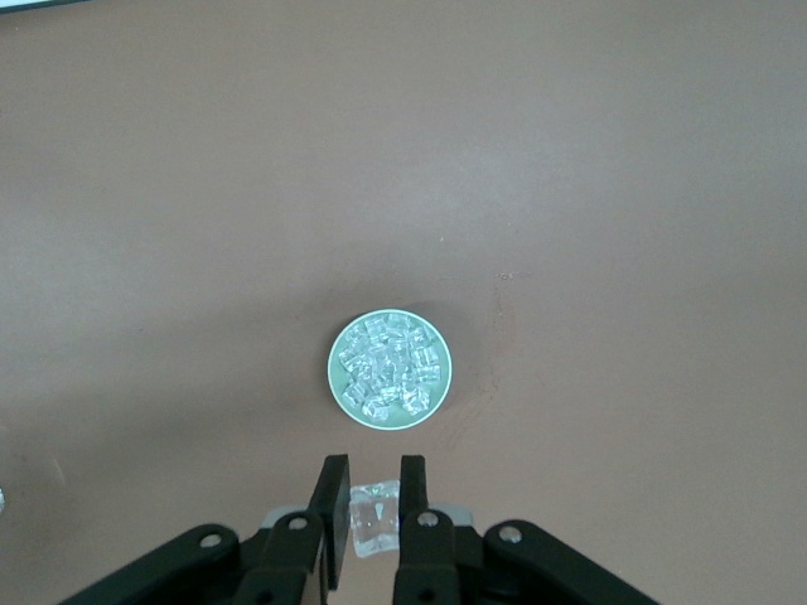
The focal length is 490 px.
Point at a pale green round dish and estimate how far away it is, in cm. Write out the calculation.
Position in the image: (399, 421)
Edges: (328, 369), (452, 369)
Span in pixels = 452 - 328 = 124 px
Actual span ≈ 13.5 cm
Depth = focal length * actual span / span in pixels = 490 * 13.5 / 124 = 53.3 cm
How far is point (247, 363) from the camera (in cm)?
57.7
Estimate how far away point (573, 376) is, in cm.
58.8
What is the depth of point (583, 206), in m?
0.56
